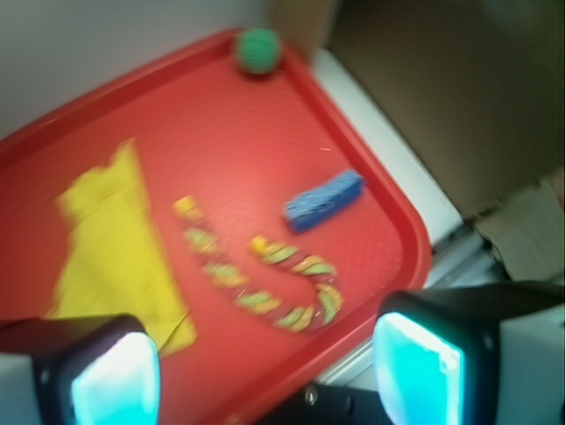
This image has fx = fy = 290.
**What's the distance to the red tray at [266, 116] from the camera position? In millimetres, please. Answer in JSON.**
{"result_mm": 286}

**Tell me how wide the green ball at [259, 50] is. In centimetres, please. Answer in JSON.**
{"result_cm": 4.6}

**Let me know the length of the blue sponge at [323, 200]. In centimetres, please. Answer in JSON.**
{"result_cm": 7.5}

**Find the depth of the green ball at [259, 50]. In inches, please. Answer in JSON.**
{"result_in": 10.9}

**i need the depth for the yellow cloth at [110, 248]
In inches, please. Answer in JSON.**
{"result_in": 9.2}

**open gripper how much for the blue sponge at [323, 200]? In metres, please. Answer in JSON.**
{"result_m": 0.028}

